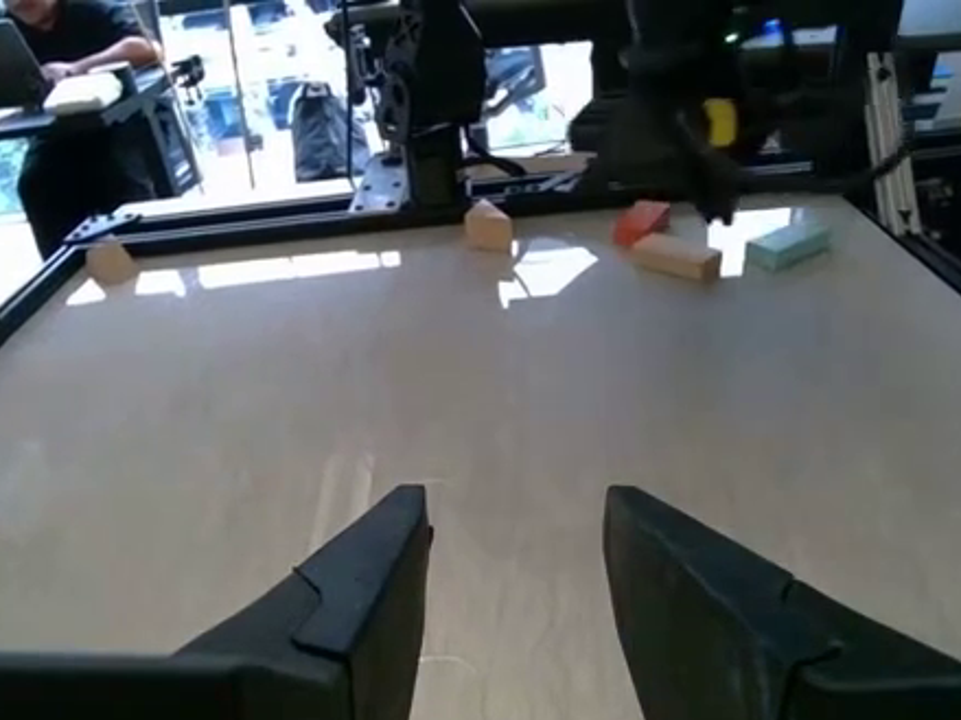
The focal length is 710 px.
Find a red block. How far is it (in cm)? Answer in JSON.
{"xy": [640, 222], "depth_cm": 58.2}
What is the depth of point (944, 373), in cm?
40.7
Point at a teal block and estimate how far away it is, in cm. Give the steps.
Pixel: (797, 241)
Edges: (750, 262), (827, 230)
Size in pixels = sqrt((827 - 750)^2 + (262 - 230)^2) = 83 px
Real size: about 6.7 cm
Distance from the camera = focal length * real size / size in pixels = 710 * 6.7 / 83 = 57.3 cm
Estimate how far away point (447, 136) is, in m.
0.645
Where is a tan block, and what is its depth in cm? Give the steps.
Pixel: (670, 254)
Edges: (633, 248), (719, 265)
Size in pixels = sqrt((719 - 633)^2 + (265 - 248)^2) = 88 px
Real size: about 6.6 cm
Distance from the camera = focal length * real size / size in pixels = 710 * 6.6 / 88 = 53.2 cm
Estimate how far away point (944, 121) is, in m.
0.667
